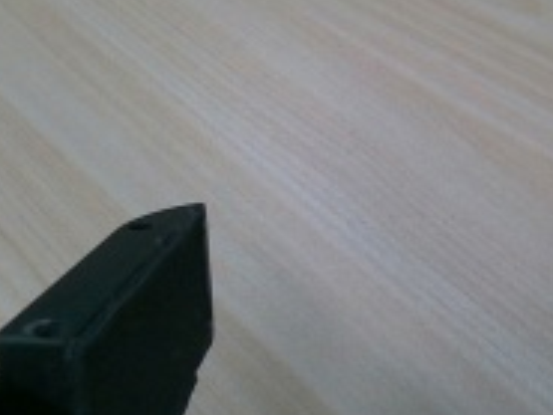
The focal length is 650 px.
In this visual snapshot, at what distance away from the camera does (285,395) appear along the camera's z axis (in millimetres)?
136

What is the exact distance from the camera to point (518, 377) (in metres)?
0.131

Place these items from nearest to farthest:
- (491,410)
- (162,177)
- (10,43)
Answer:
(491,410), (162,177), (10,43)

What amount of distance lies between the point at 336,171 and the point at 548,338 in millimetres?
66

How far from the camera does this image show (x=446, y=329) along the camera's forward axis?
0.455ft

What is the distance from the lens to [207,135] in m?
0.177

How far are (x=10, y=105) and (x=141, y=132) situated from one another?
38 mm

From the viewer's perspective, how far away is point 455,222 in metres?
0.153

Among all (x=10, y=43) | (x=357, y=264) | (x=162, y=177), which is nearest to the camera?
(x=357, y=264)

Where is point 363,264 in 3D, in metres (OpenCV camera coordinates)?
(0.020, 0.013, 0.150)

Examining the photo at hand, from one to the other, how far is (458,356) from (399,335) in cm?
1.4

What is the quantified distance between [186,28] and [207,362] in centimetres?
10.5

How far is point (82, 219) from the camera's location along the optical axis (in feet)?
0.548

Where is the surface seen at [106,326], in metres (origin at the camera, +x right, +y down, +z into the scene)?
(-0.017, 0.012, 0.071)

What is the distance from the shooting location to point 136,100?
18.6 cm

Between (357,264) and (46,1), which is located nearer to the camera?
(357,264)

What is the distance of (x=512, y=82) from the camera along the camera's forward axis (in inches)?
6.90

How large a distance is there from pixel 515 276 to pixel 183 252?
0.086 m

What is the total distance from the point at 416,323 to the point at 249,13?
111 millimetres

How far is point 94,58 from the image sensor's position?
19.8cm

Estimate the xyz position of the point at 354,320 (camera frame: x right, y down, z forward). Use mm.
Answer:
(17, 25, 143)

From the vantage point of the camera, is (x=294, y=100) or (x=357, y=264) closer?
(x=357, y=264)

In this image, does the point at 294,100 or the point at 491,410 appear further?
the point at 294,100
